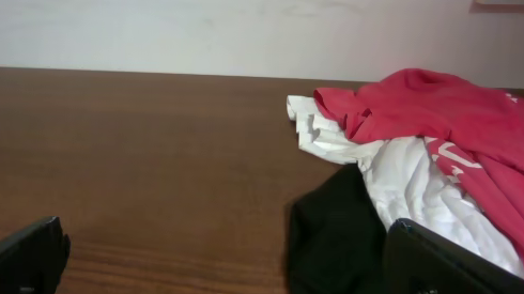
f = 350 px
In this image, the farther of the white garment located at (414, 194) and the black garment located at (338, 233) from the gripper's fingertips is the white garment.
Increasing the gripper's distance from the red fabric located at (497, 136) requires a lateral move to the left.
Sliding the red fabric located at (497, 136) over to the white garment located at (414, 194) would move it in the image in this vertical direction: down.
